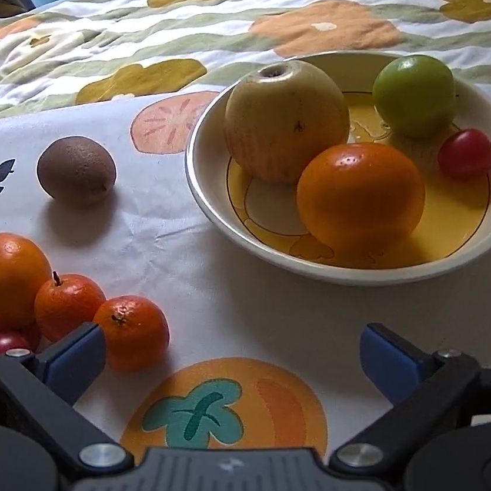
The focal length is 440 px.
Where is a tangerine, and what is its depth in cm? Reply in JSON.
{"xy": [359, 196], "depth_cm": 18.4}
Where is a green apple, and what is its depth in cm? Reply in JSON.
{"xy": [415, 92], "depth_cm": 23.8}
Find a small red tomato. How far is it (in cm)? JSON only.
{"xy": [467, 156], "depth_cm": 22.2}
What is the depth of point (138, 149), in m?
0.316
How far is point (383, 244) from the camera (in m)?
0.190
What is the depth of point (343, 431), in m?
0.166
